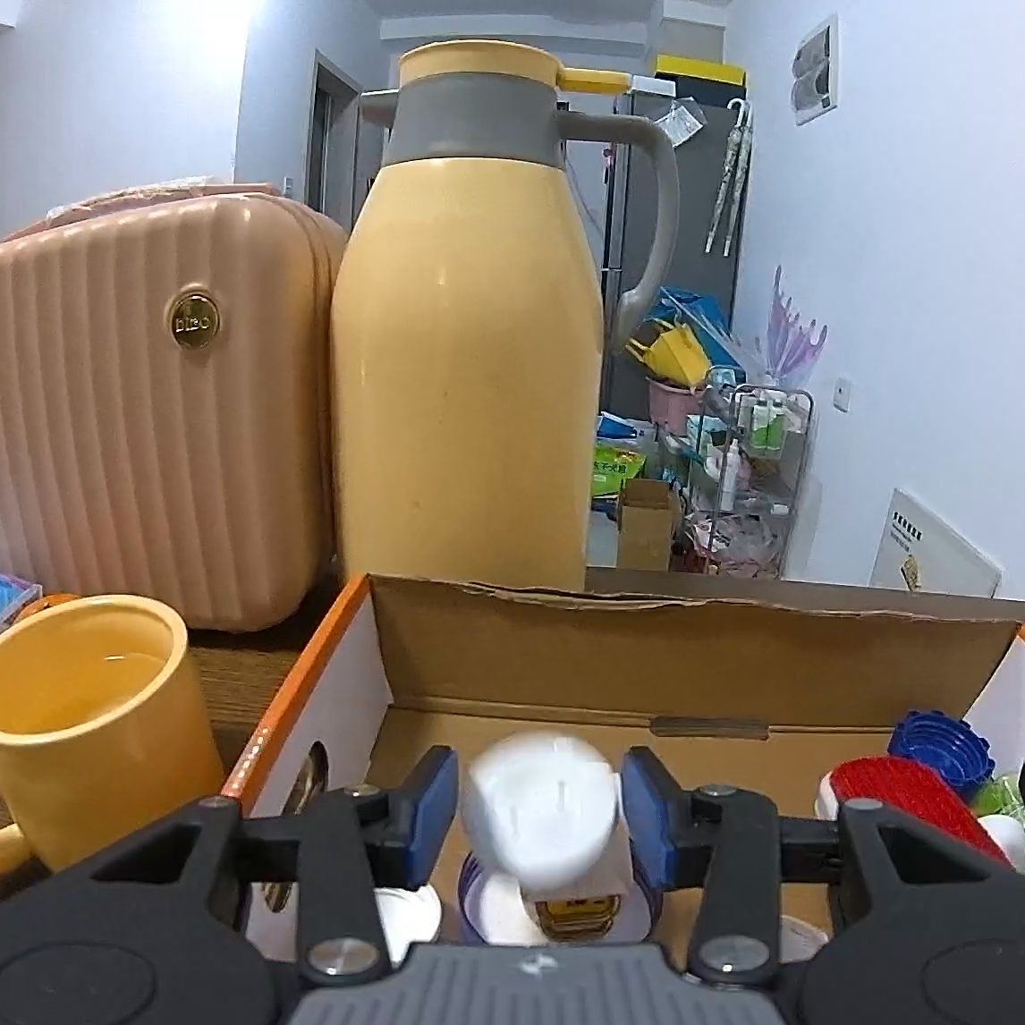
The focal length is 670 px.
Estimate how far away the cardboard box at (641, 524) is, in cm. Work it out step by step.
Physical size ~ 17.9 cm
Opposite edges: (618, 522), (676, 527)
Apparent size = sqrt((676 - 618)**2 + (527 - 522)**2) = 58 px
Depth = focal length * physical size / apparent size = 670 * 17.9 / 58 = 206.8 cm
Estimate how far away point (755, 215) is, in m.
2.245
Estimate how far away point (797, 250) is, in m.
1.848
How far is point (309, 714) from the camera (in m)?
0.208
